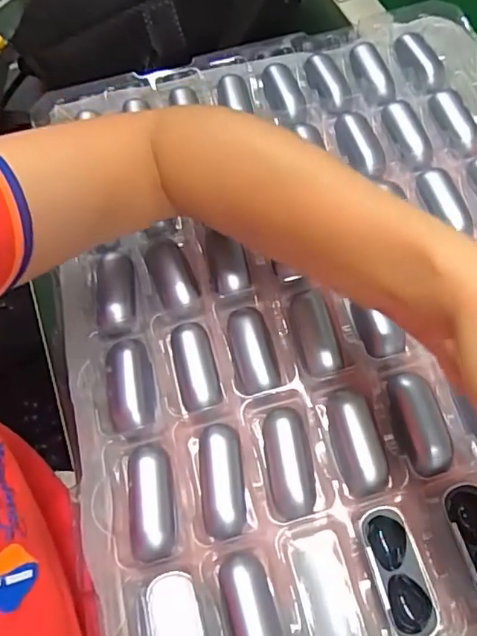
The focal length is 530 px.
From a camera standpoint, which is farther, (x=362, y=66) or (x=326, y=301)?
(x=362, y=66)

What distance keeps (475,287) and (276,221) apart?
0.384 ft

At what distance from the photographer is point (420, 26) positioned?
17.09 inches

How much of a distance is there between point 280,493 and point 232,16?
0.438 metres

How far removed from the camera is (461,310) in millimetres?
164

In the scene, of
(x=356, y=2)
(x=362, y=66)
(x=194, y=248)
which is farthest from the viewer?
(x=356, y=2)

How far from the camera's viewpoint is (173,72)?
42.9cm

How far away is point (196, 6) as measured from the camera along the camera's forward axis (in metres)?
0.503

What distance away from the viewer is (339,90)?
0.398m

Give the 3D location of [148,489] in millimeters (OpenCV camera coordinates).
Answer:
(-47, 92, 284)

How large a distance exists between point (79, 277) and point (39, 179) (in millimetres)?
94

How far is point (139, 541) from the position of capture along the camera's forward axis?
27.3 centimetres

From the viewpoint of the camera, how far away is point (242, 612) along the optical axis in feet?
0.822

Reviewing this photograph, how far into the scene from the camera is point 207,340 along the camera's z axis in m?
0.326

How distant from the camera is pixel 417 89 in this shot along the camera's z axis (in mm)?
406

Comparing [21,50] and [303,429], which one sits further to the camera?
[21,50]

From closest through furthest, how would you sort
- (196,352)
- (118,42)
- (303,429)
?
(303,429), (196,352), (118,42)

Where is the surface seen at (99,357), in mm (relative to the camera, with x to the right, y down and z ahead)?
(-83, 25, 333)

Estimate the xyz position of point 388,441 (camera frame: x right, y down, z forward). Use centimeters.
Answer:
(8.1, 6.7, 27.6)

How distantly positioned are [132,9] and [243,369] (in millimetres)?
344

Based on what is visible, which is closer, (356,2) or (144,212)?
(144,212)

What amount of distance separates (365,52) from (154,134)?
22.4 cm

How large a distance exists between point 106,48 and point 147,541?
1.335ft
